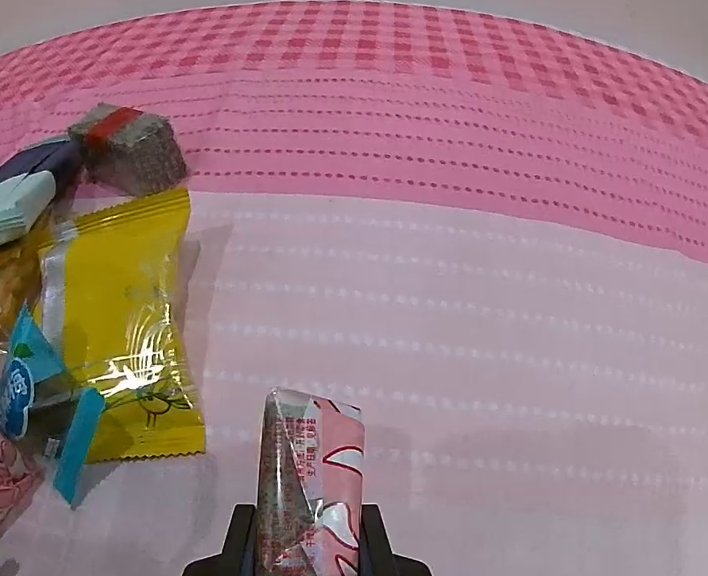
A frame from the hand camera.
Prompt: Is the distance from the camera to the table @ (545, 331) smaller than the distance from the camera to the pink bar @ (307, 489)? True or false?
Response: false

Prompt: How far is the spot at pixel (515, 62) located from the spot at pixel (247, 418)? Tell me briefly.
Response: Best guess: 31.8cm.

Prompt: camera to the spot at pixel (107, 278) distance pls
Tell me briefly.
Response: Estimated at 16.0cm.

